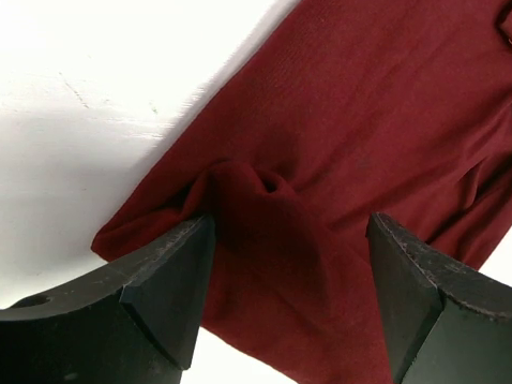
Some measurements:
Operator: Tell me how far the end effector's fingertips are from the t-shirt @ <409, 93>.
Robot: 3.4 in
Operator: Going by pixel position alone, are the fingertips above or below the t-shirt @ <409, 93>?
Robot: below
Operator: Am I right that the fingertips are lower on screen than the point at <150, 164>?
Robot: yes
